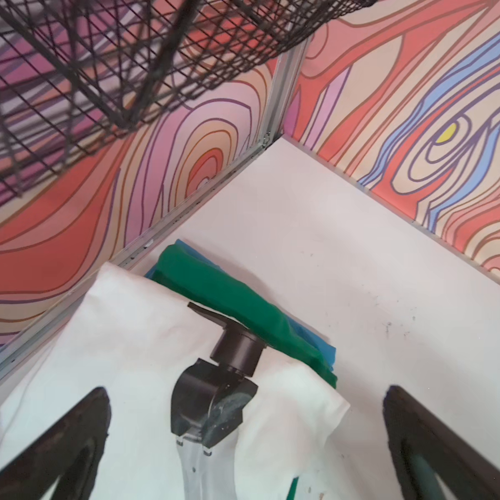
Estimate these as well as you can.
What forward advance puts the fingertips level with the white t-shirt at x=121, y=346? Tell me briefly. -> Approx. 112mm.
How far ahead of the fingertips is the green t-shirt at x=225, y=295, measured along the gripper's pointing direction? Tell me briefly. -> Around 178mm forward.
How far laterally do the gripper fingers have to travel to be aligned with the white t-shirt at x=121, y=346? Answer in a sentence. -> My estimate is 101mm left.
Is the tool tip left of the green t-shirt at x=225, y=295? Return a boolean. -> false
